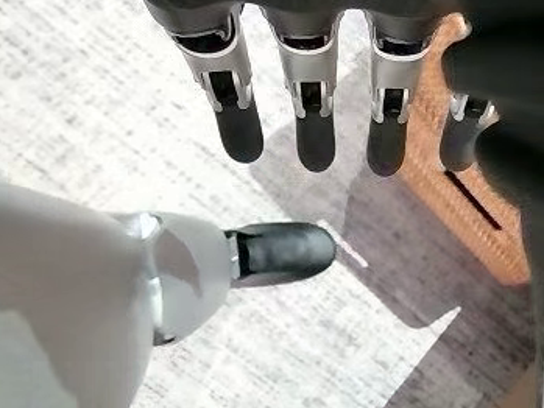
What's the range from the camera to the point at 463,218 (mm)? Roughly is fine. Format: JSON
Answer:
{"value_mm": 524}
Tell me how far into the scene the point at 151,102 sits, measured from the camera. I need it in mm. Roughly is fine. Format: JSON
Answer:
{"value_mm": 578}
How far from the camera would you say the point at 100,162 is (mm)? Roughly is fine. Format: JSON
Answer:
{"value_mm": 557}
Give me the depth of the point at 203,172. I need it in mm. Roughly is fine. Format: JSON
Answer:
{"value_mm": 566}
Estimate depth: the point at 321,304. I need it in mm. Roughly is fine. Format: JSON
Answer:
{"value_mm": 542}
